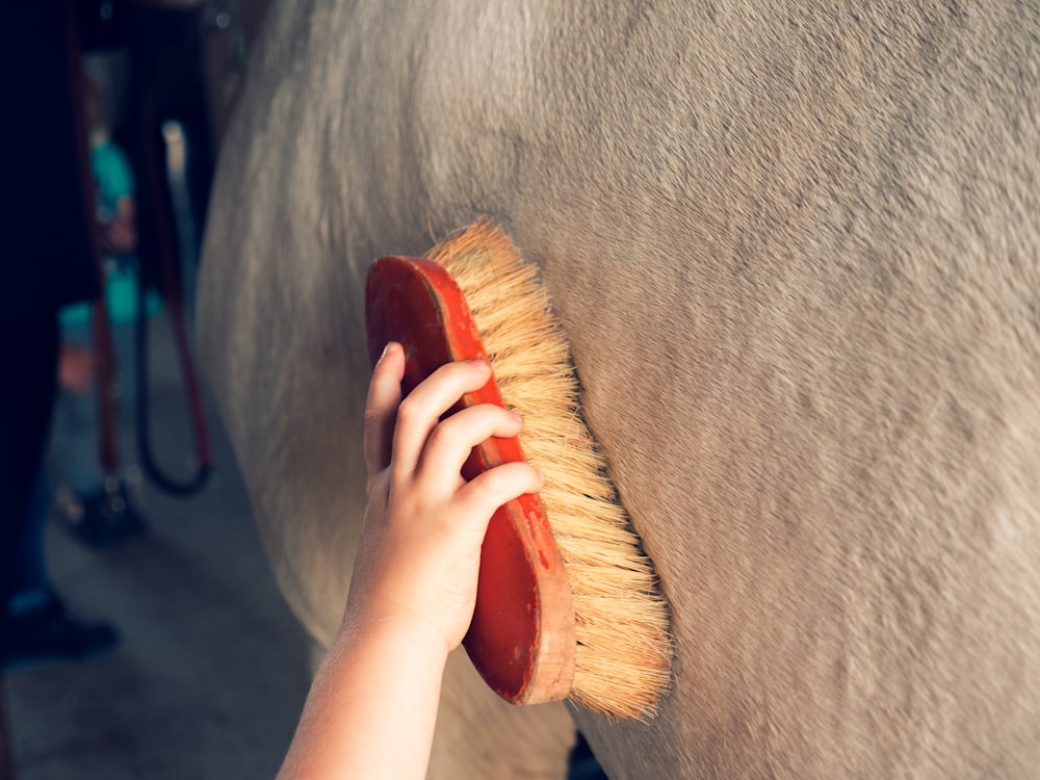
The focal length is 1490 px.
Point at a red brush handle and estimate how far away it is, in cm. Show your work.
Position in the image: (518, 528)
Edges: (403, 257), (552, 700)
Apparent size = sqrt((552 - 403)**2 + (700 - 257)**2) = 467 px
Real size ~ 18.0 cm
Depth = focal length * real size / apparent size = 1490 * 18.0 / 467 = 57.4 cm
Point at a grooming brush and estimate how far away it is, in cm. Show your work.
Position in the image: (574, 521)
Edges: (445, 242), (616, 717)
Apparent size = sqrt((616 - 445)**2 + (717 - 242)**2) = 505 px
Real size ~ 19.5 cm
Depth = focal length * real size / apparent size = 1490 * 19.5 / 505 = 57.5 cm
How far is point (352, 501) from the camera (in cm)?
78.1
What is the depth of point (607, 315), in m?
0.555
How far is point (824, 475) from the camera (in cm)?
47.0
